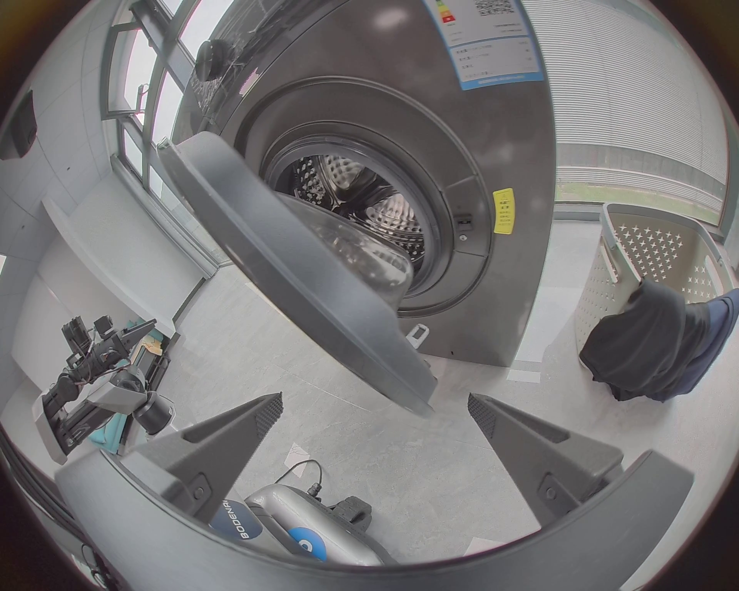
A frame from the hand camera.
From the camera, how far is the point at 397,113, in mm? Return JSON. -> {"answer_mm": 140}
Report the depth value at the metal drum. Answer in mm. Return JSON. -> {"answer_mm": 587}
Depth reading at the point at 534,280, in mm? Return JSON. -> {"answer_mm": 220}
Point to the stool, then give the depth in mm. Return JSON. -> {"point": null, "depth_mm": null}
